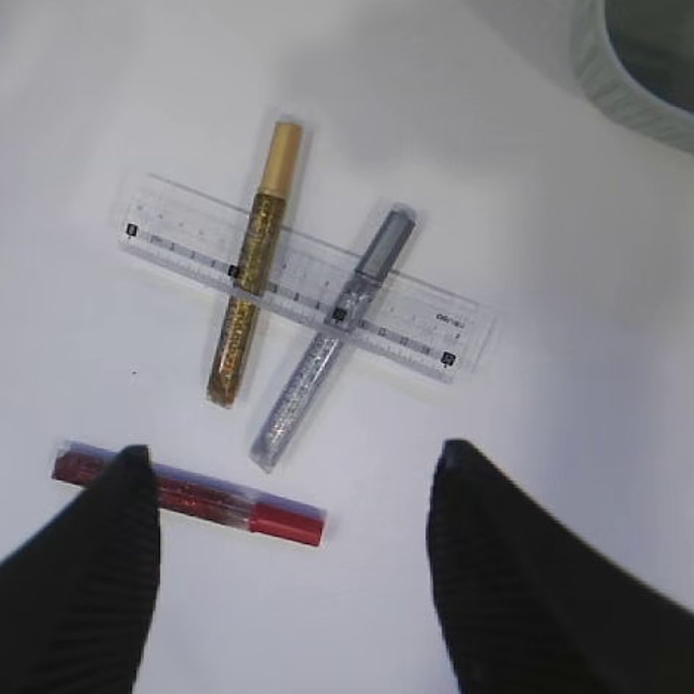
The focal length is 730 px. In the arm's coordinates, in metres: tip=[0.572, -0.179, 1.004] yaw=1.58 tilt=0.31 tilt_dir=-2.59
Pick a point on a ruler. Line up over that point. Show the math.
Ruler: at (301, 276)
Spot straight below the gripper: (357, 295)
Gap right in the image ≈ -0.026 m
Gap up in the image ≈ 0.007 m
Image right, in the arm's axes = (cos(yaw), sin(yaw)) = (cos(1.58), sin(1.58)) = (-0.009, 1.000)
Image up, in the arm's axes = (-sin(yaw), cos(yaw)) = (-1.000, -0.009)
Move = gap right × image right + gap up × image up = -0.026 × (-0.009, 1.000) + 0.007 × (-1.000, -0.009) = (-0.007, -0.026) m
Goal = tip + move = (0.572, -0.179) + (-0.007, -0.026) = (0.565, -0.205) m
Distance to move = √((-0.007)² + (-0.026)²) = 0.027 m
Already lined up (within 0.02 m)? 0.027 ≥ 0.02, so no
